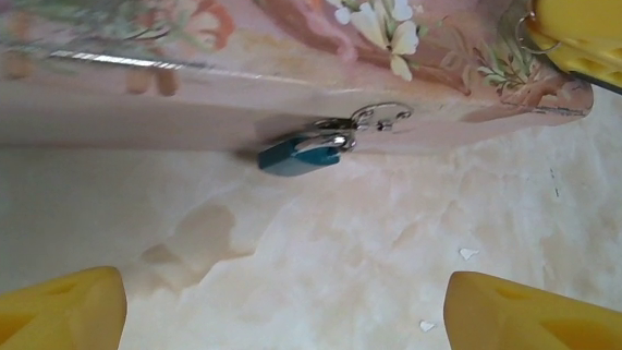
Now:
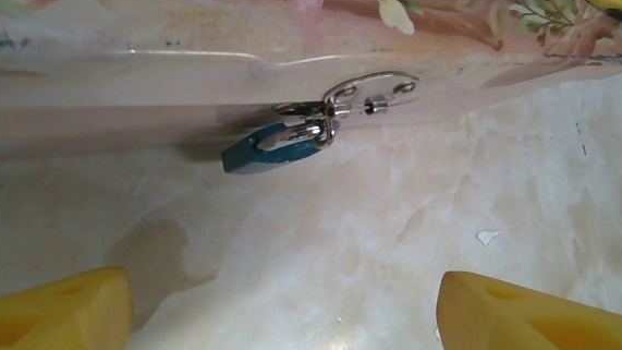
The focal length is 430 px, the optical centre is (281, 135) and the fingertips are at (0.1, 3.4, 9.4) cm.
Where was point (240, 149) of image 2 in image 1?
[280, 149]
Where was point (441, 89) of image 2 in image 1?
[429, 120]
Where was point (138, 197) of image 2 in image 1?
[203, 186]
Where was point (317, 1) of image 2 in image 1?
[354, 56]
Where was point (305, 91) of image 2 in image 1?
[342, 110]
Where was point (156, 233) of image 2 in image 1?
[213, 215]
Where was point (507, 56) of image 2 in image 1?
[473, 100]
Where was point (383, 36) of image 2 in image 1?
[392, 80]
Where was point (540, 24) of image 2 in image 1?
[500, 81]
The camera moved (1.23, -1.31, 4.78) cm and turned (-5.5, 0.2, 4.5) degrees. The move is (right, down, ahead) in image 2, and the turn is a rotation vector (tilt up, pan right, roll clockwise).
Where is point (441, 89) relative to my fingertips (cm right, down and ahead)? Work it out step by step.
Match in image 1: (429, 120)
Lens distortion: small
Corrected for the turn = (429, 120) rotated by (5.5, -0.2, -4.5) degrees = (425, 67)
Shift in y = 67 - 89 = -22 px
Pixels from centre = 67 - 135 = -68 px
Depth = (focal length * move down - pixels from centre * move ahead) / shift = (430 * (-1.31) - (-68) * 4.78) / (-22) = (-563.3 - (-325.04)) / (-22) = -238.26 / (-22) = 10.8 cm
Right of the camera = (x - centre x) * depth / focal length = (441 - 281) * 10.8 / 430 = 4.0 cm
Down from the camera = (y - centre y) * depth / focal length = (89 - 135) * 10.8 / 430 = -1.2 cm
Offset = (right, down, depth) - fingertips = (4.0, -1.2, 10.8) - (0.1, 3.4, 9.4) = (3.9, -4.6, 1.4) cm
Is that point where the fingertips would close? no
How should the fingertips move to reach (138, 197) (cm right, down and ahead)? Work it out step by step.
Match in image 1: (203, 186)
Lens distortion: small
Corrected for the turn = (203, 186) rotated by (5.5, -0.2, -4.5) degrees = (205, 151)
Shift in x = 205 - 138 = 67 px
Pixels from centre = 205 - 281 = -76 px
Depth = (focal length * move right - pixels from centre * move ahead) / shift = (430 * 1.23 - (-76) * 4.78) / 67 = (528.9 - (-363.28)) / 67 = 892.18 / 67 = 13.3 cm
Right of the camera = (x - centre x) * depth / focal length = (138 - 281) * 13.3 / 430 = -4.4 cm
Down from the camera = (y - centre y) * depth / focal length = (197 - 135) * 13.3 / 430 = 1.9 cm
Offset = (right, down, depth) - fingertips = (-4.4, 1.9, 13.3) - (0.1, 3.4, 9.4) = (-4.5, -1.5, 3.9) cm
Is that point where the fingertips would close? no
